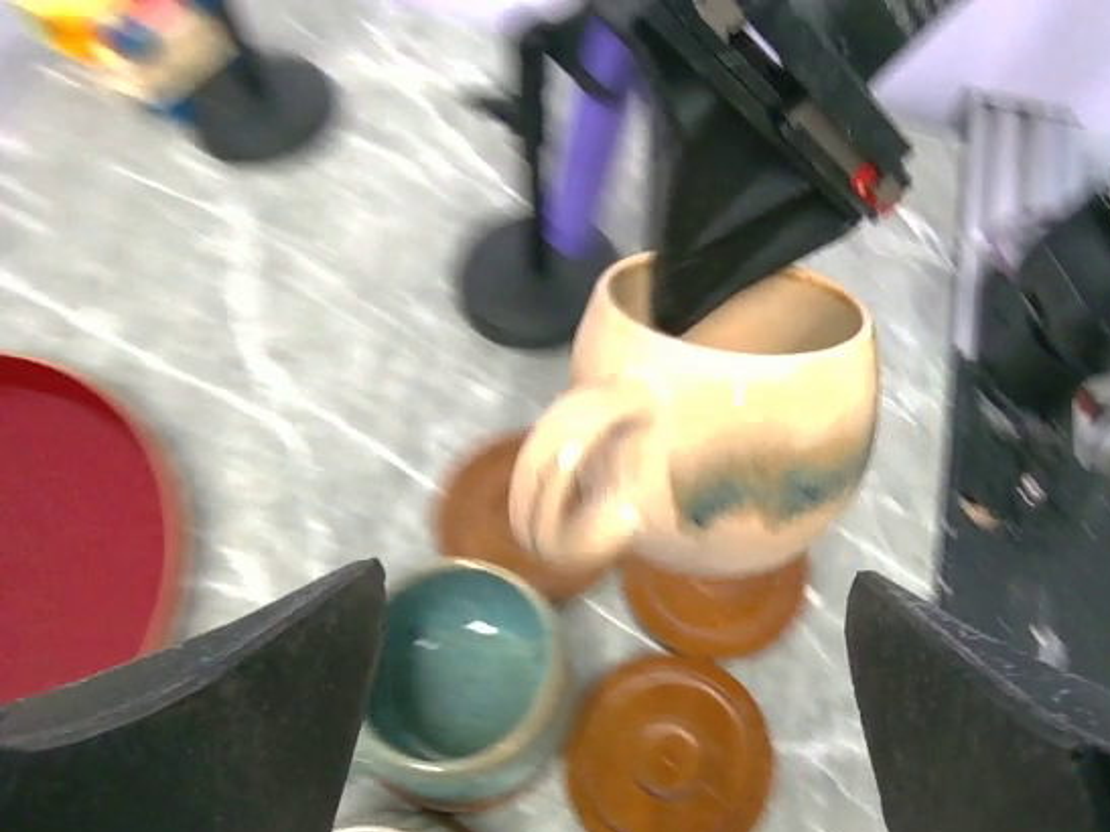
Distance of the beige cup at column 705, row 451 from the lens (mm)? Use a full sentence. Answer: The beige cup at column 705, row 451 appears at a camera distance of 222 mm.
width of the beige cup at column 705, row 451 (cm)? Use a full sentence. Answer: To fit around the beige cup at column 705, row 451, the fingers should spread 9.5 cm.
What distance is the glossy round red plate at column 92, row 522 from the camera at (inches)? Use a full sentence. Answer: The glossy round red plate at column 92, row 522 has a depth from the camera of 17.3 in.
